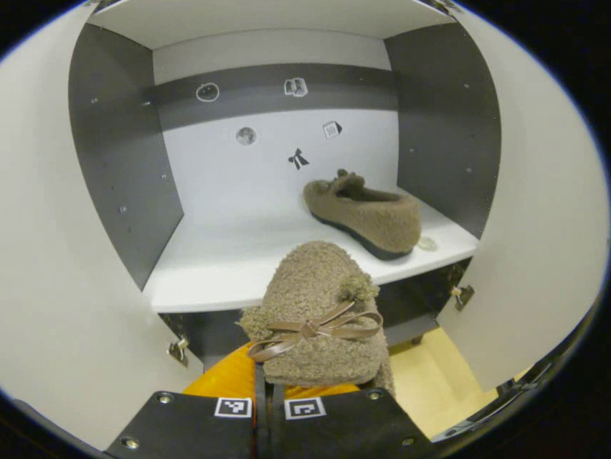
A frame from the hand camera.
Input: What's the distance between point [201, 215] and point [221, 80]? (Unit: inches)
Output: 10.8 in.
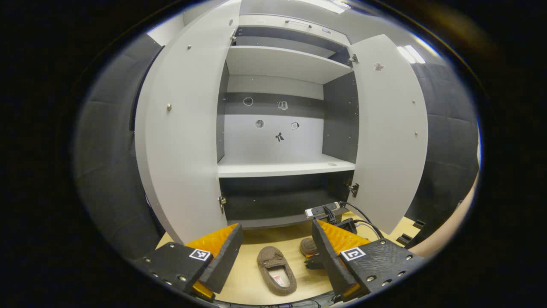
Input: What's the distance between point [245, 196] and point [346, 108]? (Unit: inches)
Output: 22.8 in.
